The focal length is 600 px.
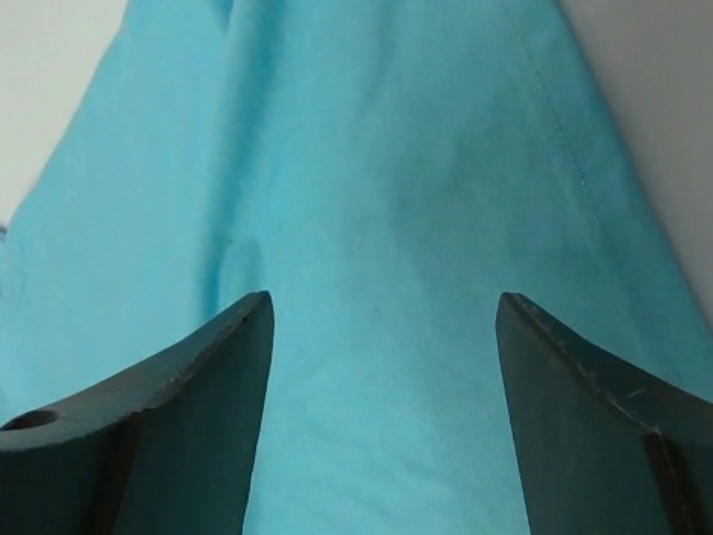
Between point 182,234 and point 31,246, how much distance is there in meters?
0.174

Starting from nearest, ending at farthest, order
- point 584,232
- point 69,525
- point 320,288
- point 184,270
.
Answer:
point 69,525
point 584,232
point 320,288
point 184,270

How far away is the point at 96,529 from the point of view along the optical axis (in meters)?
0.070

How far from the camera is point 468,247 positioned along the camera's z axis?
17.3cm

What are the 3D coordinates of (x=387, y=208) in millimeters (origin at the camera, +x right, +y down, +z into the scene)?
(10, -19, 190)

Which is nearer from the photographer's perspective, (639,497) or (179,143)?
(639,497)

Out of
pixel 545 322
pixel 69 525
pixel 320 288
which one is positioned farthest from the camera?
pixel 320 288

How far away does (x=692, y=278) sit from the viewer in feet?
0.442

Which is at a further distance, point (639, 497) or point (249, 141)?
point (249, 141)

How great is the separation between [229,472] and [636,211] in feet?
0.357

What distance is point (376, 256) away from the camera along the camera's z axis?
19.6 cm

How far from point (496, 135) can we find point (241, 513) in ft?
0.371

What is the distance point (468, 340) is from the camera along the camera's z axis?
178 millimetres

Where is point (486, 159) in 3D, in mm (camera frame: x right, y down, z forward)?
(36, -30, 163)

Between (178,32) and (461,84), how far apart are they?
0.138 meters

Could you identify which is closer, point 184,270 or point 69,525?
point 69,525

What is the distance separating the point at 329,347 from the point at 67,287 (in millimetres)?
215

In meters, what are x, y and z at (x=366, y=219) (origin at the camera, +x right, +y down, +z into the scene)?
(0.003, -0.016, 0.196)

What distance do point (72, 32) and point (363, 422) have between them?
0.805 feet

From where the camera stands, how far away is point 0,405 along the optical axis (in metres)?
0.503

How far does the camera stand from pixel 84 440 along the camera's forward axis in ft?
0.216

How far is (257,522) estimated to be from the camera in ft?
0.892

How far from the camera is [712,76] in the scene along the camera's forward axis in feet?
0.413
